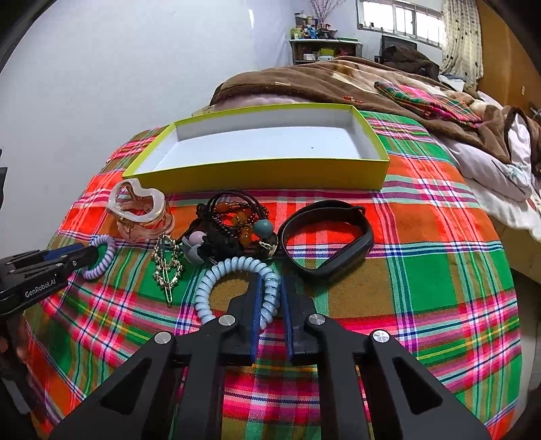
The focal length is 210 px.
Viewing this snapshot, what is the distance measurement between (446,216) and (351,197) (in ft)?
0.32

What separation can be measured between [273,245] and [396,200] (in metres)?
0.12

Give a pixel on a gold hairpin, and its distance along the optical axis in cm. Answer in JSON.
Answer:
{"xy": [165, 267], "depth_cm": 14.3}

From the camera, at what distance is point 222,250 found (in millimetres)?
133

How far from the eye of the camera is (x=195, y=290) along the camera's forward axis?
130 mm

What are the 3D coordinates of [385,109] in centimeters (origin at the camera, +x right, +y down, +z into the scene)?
(27.2, -27.6, 37.3)

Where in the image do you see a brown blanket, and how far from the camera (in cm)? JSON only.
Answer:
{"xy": [337, 78], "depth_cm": 53.4}

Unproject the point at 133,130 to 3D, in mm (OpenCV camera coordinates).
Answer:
(-668, -474, 783)

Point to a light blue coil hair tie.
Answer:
[213,279]

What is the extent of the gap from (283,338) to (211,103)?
1.994 feet

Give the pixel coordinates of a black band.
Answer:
(327, 237)

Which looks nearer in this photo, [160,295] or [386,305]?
[386,305]

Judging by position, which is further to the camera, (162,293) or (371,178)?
(371,178)

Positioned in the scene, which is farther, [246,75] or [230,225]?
[246,75]

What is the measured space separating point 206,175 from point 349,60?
67.99 inches

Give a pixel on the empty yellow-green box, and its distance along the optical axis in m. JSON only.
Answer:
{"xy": [270, 169], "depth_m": 0.170}

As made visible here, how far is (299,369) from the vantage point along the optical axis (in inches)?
3.70

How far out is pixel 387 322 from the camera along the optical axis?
0.335 ft

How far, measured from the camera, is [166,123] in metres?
0.94

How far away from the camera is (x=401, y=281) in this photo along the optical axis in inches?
4.61

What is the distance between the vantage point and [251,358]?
2.43 inches

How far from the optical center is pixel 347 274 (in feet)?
0.42
